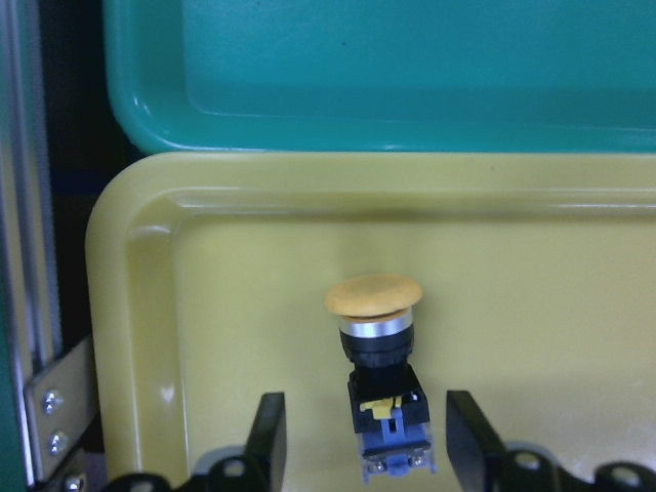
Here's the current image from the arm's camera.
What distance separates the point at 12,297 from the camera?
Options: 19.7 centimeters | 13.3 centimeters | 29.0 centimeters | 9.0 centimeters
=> 13.3 centimeters
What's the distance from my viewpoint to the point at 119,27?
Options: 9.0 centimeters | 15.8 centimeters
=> 15.8 centimeters
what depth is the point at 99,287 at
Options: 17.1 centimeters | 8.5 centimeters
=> 17.1 centimeters
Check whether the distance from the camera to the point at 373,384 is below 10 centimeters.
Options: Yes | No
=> No
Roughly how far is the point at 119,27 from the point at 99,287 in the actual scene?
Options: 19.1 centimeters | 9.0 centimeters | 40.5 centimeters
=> 9.0 centimeters
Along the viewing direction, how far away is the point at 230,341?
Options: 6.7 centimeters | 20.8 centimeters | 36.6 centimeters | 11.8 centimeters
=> 20.8 centimeters
